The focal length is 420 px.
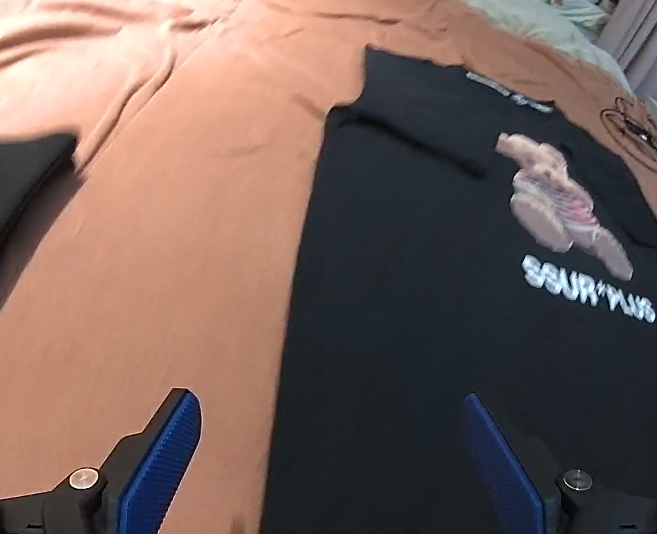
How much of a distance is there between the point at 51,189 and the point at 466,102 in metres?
0.519

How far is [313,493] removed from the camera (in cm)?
18.8

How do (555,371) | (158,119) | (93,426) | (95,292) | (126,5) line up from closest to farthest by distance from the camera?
(93,426) → (95,292) → (555,371) → (158,119) → (126,5)

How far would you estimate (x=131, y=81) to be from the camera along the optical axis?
1.219ft

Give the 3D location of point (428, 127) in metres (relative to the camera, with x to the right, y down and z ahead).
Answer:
(0.112, -0.158, 0.440)

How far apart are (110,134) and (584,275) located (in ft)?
1.529

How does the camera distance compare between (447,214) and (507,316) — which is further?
(447,214)

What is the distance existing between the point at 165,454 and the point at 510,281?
306 mm

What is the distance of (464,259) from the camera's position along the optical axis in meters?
0.324

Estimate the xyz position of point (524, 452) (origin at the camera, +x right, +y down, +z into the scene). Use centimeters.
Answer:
(4.4, 4.1, 7.9)

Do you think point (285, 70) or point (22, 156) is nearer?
point (22, 156)

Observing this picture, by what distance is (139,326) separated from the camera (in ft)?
0.743

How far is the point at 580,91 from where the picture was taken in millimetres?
766

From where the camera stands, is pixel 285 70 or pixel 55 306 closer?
pixel 55 306

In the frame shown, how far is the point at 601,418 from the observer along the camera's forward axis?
0.260 metres

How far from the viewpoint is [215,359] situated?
0.229 m

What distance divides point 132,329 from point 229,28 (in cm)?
47.1

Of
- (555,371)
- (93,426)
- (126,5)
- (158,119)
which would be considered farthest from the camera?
(126,5)

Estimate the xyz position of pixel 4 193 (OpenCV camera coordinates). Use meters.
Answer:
(-0.214, -0.051, 0.211)

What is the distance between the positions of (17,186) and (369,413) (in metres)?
0.269

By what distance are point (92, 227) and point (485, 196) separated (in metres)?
0.351

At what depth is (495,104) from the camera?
0.566 m

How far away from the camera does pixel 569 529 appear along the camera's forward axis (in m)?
0.056
